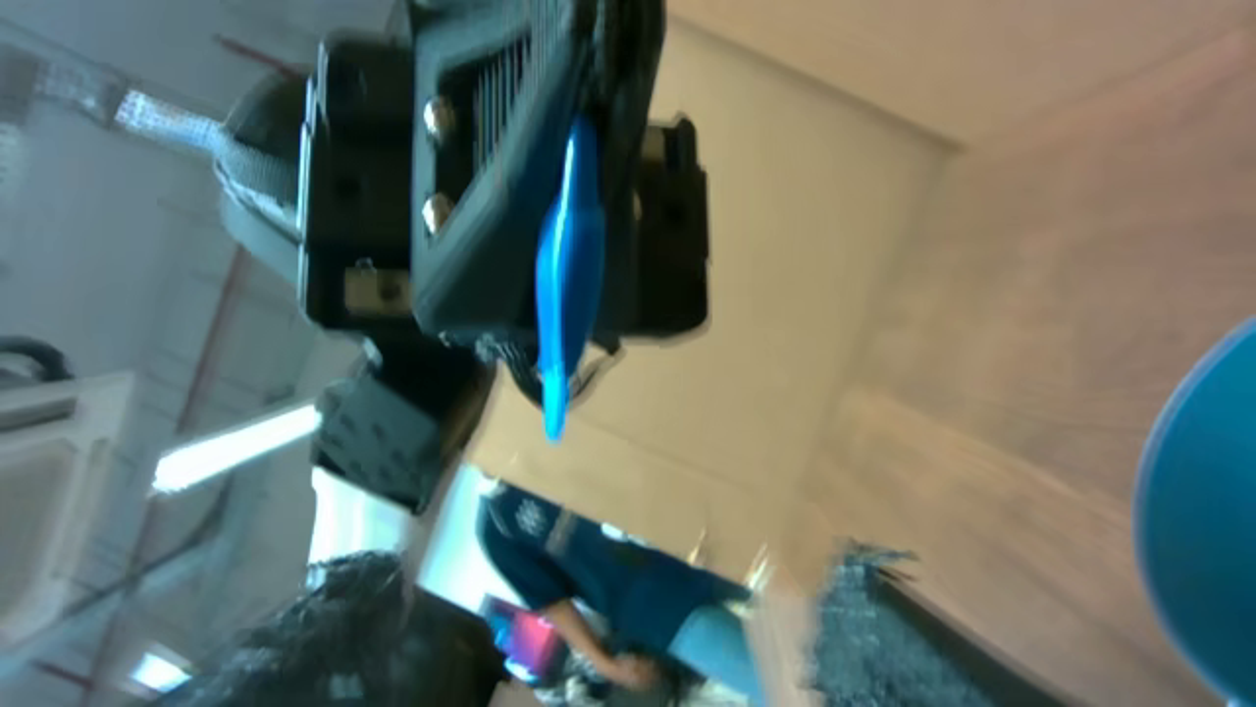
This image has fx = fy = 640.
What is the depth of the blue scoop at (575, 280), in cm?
12.0
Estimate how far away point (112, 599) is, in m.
3.687
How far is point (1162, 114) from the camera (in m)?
0.517
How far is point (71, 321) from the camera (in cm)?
315.1
